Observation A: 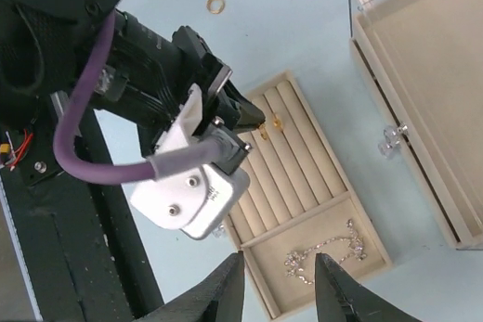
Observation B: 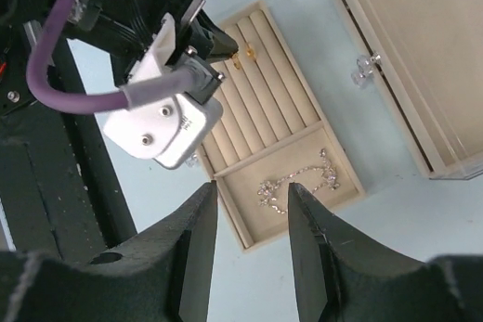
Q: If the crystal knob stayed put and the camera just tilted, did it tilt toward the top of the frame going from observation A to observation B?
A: no
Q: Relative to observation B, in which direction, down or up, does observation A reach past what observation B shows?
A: up
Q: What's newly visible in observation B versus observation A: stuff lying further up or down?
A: down
